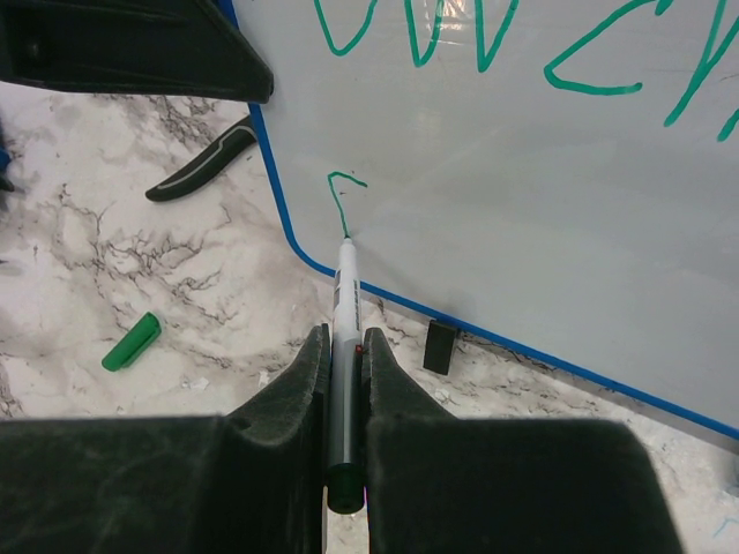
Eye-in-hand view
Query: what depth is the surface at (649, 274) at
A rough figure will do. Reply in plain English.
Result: The surface at (649, 274) has a depth from the camera of 15cm.
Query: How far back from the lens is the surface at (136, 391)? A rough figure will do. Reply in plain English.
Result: The z-distance from the camera to the surface at (136, 391) is 27cm.
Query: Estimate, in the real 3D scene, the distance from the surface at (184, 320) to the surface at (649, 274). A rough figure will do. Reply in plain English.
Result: Between the surface at (184, 320) and the surface at (649, 274), the distance is 25cm.
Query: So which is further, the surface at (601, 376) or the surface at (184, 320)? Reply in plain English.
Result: From the camera's viewpoint, the farther of the surface at (601, 376) and the surface at (184, 320) is the surface at (184, 320).
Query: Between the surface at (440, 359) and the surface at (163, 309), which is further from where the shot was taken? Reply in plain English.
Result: Between the surface at (440, 359) and the surface at (163, 309), the one that lies farther from the camera is the surface at (163, 309).
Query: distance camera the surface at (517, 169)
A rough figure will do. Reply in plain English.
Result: From the viewpoint of this photo, the surface at (517, 169) is 15cm away.
